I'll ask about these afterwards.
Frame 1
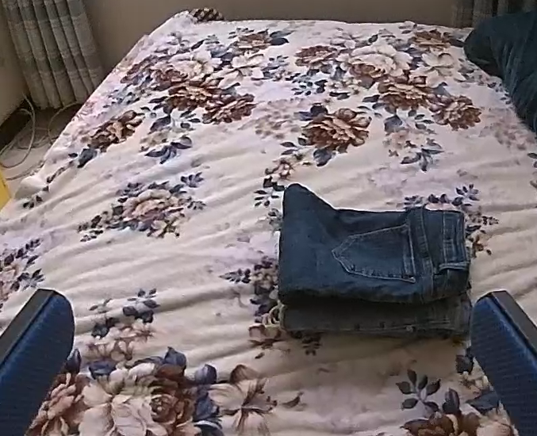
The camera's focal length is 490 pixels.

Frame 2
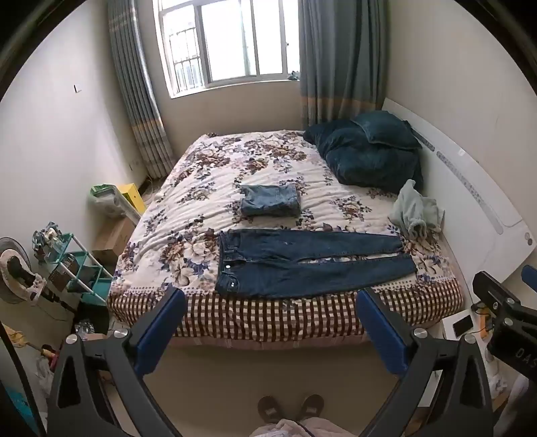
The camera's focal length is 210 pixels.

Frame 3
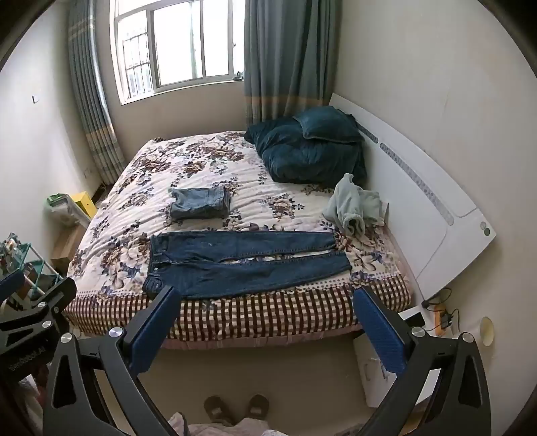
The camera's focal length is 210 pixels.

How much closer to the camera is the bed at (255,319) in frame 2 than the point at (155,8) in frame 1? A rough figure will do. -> 1.2 meters
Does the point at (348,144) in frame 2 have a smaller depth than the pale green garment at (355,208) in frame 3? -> no
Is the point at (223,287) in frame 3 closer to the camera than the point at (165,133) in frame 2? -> yes
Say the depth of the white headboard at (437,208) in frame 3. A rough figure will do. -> ~0.7 meters
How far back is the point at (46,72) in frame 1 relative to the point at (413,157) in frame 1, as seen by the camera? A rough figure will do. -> ~1.0 meters
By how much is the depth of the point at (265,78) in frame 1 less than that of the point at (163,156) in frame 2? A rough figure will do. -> 0.8 meters
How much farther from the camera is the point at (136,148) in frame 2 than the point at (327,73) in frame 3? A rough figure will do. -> 0.4 meters
